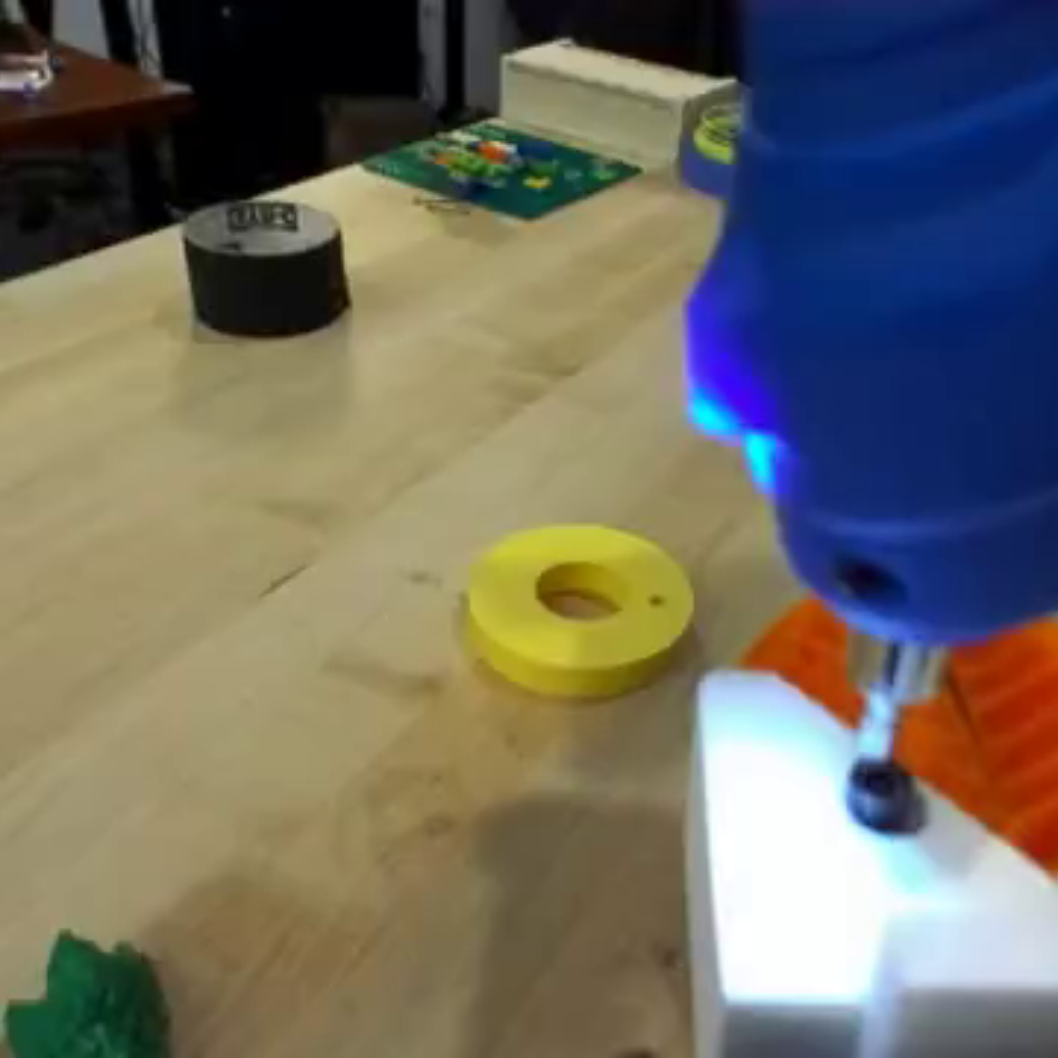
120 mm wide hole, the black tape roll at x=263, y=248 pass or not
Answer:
yes
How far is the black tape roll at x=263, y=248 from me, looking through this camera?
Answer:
58.9 cm
